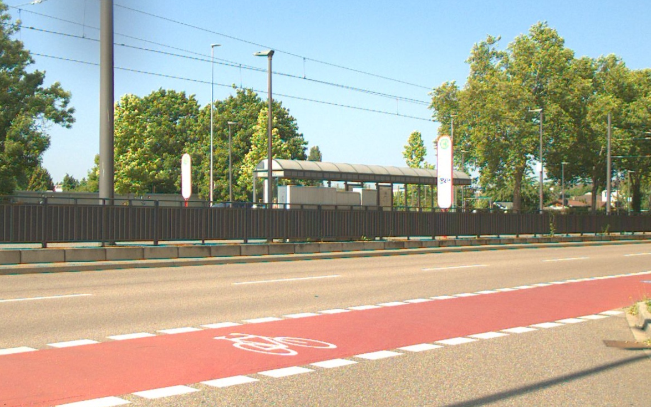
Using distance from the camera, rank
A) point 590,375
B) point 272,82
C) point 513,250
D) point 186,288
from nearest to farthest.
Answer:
point 590,375 → point 186,288 → point 272,82 → point 513,250

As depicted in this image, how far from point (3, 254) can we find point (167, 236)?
163 inches

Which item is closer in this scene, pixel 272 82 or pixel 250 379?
pixel 250 379

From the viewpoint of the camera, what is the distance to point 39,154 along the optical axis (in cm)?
6387

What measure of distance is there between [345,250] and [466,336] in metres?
13.8

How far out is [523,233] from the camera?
33013mm

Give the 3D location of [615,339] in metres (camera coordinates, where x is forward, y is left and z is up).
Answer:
(10.57, -3.32, -1.49)

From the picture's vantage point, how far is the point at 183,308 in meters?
12.3

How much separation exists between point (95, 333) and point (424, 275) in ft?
35.5

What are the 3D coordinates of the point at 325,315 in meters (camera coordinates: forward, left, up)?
(12.04, 0.00, -1.43)

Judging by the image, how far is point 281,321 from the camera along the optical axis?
11.4 m

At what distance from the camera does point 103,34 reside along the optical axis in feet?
60.9

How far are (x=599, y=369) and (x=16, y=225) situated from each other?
11.5 m

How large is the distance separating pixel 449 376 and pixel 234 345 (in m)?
2.35

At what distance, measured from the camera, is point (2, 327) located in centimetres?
989

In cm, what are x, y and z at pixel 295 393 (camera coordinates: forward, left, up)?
(719, 24, -145)

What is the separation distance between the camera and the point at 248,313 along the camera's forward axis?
471 inches

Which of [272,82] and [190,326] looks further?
[272,82]

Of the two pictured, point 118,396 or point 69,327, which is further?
point 69,327

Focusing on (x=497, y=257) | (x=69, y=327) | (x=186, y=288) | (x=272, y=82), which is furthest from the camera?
(x=497, y=257)

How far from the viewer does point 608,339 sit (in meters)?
10.6

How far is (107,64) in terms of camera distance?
18.7 m

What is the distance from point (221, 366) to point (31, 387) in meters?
1.77
